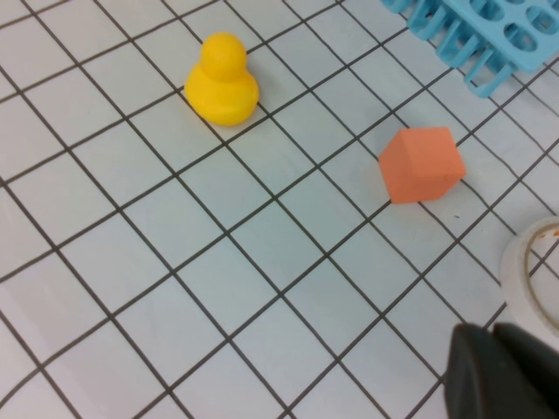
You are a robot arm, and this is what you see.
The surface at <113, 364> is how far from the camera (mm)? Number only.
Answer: 279
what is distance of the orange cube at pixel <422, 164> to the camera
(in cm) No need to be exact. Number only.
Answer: 33
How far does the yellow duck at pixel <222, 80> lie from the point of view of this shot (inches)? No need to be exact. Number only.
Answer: 13
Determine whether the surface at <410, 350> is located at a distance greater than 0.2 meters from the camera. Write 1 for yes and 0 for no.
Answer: 1
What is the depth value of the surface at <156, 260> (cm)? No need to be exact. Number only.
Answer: 31
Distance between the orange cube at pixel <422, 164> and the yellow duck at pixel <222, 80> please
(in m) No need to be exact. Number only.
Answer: 0.14
